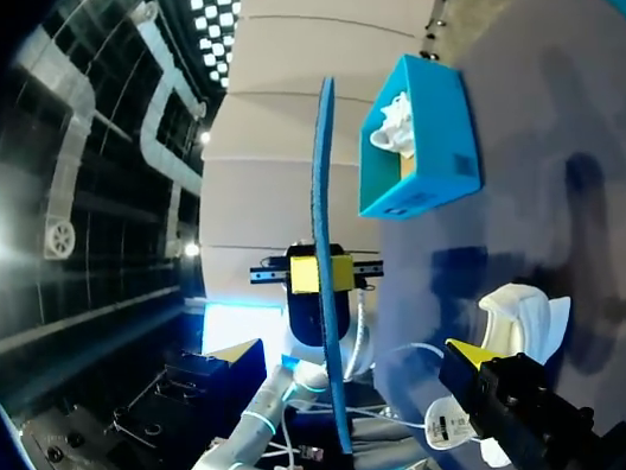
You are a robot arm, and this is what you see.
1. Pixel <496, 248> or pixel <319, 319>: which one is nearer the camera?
Pixel <319, 319>
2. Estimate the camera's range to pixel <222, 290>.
6.5 feet
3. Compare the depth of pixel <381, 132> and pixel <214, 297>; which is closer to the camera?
Pixel <381, 132>
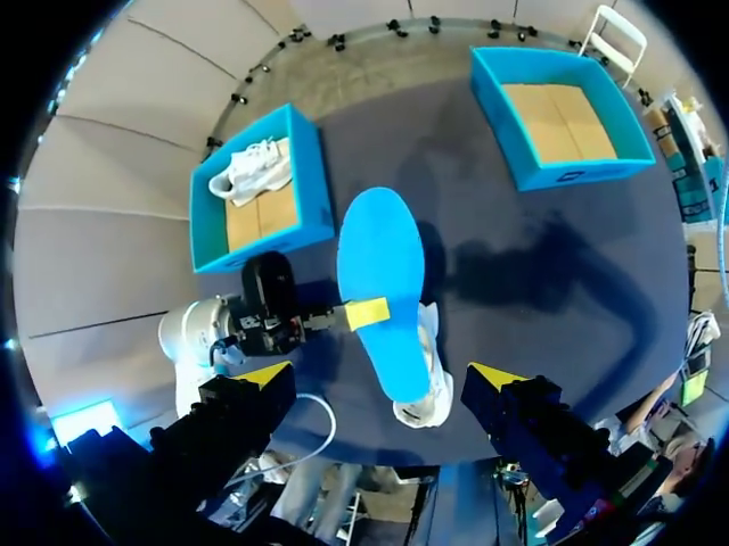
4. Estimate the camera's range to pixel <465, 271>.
1.5 feet
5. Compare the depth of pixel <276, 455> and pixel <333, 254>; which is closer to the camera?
Pixel <333, 254>
